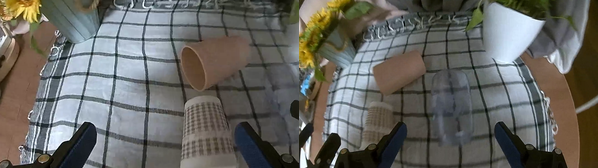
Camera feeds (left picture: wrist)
Q: gripper aperture needed for the pink cup at (210, 62)? I need it in inches. Tell me briefly.
A: The span of the pink cup at (210, 62) from edge to edge is 2.7 in.
Q: How far is the checked cloth at (123, 98) from me, looking through this camera? I need it in inches. Tell me briefly.
A: The depth of the checked cloth at (123, 98) is 10.7 in.
Q: How far away does the pink cup at (210, 62) sit from the point where this was shot? I need it in inches. Tell me briefly.
A: Relative to the camera, the pink cup at (210, 62) sits at a depth of 8.9 in.
Q: Distance of the pink cup at (210, 62) relative to the checked cloth at (123, 98)? I need it in inches. Tell me briefly.
A: From the checked cloth at (123, 98) to the pink cup at (210, 62) it is 5.9 in.
